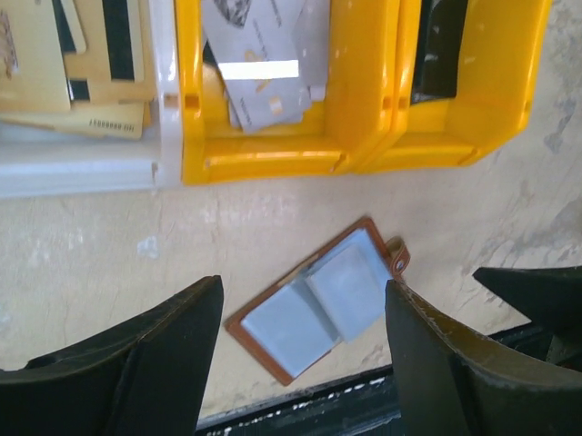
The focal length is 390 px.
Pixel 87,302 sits 11.6 inches from the camera.
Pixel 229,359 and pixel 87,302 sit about 5.1 inches from each other.
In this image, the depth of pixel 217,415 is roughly 14.7 inches.
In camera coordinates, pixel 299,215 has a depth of 12.9 inches.
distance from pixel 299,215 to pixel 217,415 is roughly 8.2 inches
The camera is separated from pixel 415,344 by 3.9 inches.
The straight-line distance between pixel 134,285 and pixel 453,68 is 12.2 inches.
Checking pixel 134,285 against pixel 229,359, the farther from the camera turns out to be pixel 229,359.
